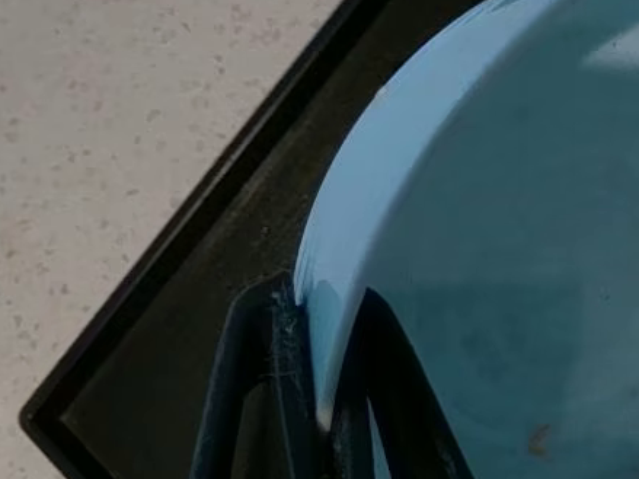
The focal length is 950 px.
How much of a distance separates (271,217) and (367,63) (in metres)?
0.05

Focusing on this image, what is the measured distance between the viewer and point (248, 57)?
294mm

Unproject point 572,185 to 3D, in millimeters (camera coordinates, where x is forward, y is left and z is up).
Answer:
(167, -42, 9)

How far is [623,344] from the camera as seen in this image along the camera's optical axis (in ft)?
0.58

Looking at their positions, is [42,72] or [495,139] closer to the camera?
[495,139]

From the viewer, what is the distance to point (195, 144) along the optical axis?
29.2cm

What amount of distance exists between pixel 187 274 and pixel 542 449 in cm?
13.5

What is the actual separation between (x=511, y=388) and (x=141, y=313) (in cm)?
13.9

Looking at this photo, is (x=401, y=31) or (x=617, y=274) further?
(x=401, y=31)

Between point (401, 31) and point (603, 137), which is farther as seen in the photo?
point (401, 31)

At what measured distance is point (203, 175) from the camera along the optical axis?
10.96 inches

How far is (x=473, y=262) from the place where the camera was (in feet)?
0.55

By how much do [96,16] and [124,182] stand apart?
5.9cm

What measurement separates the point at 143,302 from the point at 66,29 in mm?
101

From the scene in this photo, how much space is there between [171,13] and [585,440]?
0.637 ft

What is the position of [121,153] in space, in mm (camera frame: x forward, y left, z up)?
(301, 63, 27)

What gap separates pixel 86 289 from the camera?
0.29 m

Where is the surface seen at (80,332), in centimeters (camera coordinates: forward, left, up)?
(27.6, 7.1, -2.7)

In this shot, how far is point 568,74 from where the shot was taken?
15.9 centimetres

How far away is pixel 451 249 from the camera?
16.5 centimetres

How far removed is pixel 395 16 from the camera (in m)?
0.28
